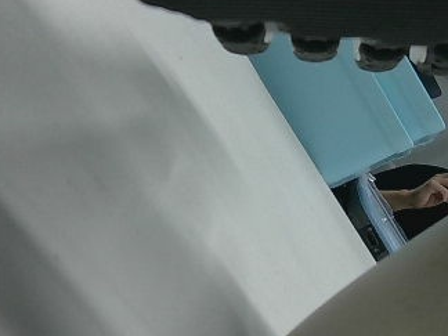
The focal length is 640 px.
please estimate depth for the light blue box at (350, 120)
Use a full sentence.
The light blue box at (350, 120) sits 57.7 centimeters from the camera.
